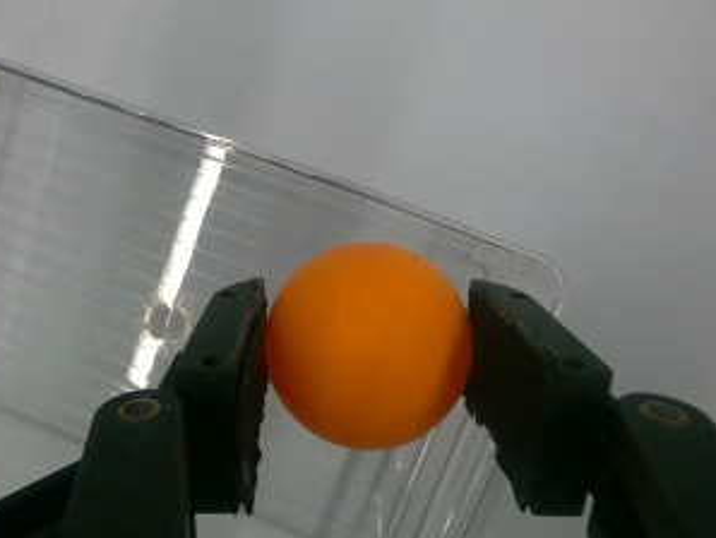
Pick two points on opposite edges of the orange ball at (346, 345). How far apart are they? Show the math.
True size ≈ 3.4 cm
Edges: (265, 345), (469, 345)
Size in pixels = 469 - 265 = 204 px
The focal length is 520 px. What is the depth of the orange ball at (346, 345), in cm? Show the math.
Distance = focal length · true size / size in pixels = 520 · 3.4 / 204 = 8.7 cm
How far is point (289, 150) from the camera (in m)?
0.229
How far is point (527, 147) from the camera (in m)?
0.215
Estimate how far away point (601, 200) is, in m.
0.213
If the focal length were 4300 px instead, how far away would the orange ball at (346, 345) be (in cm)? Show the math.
Distance = focal length · true size / size in pixels = 4300 · 3.4 / 204 = 71.7 cm
